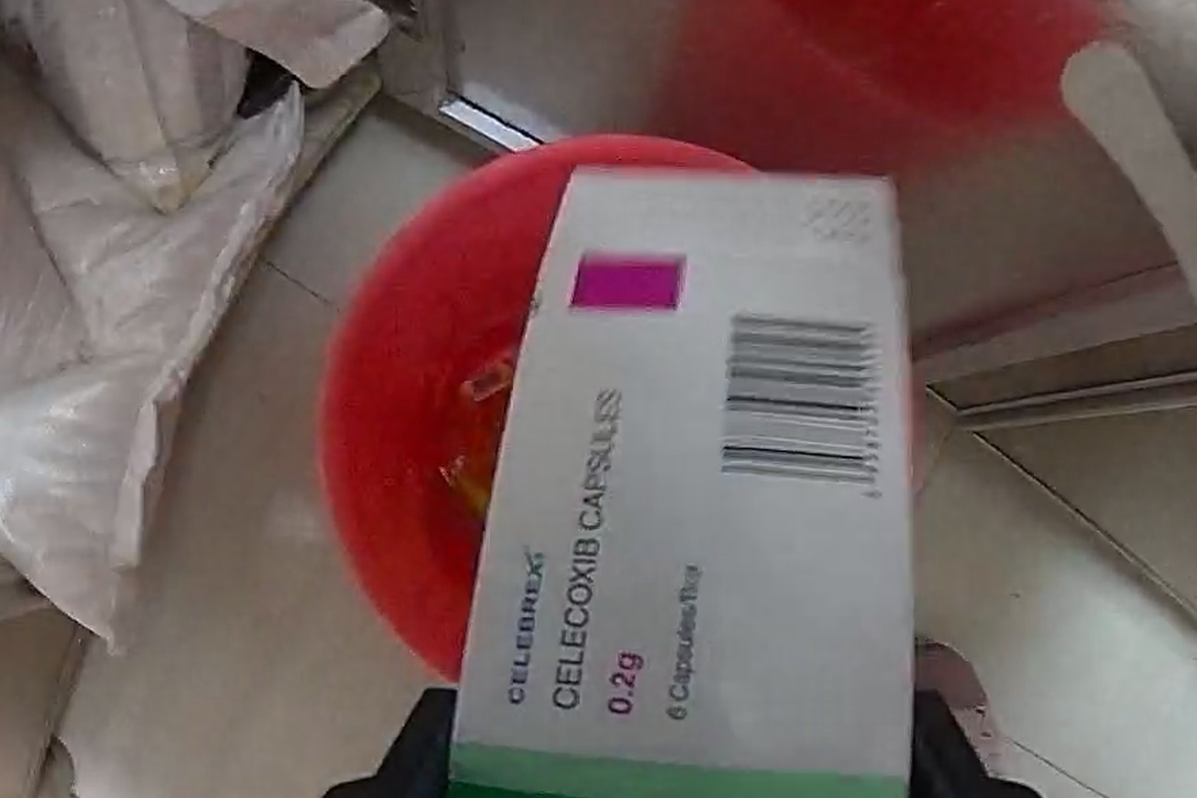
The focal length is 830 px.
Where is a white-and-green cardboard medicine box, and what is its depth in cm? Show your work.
Pixel: (707, 581)
Edges: (476, 574), (911, 616)
Size in pixels = sqrt((911 - 476)^2 + (616 - 574)^2) = 437 px
Physical size ≈ 5.1 cm
Distance from the camera = focal length * physical size / size in pixels = 830 * 5.1 / 437 = 9.7 cm
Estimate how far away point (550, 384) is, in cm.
10.6
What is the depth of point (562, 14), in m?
0.30
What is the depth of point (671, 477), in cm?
9.9
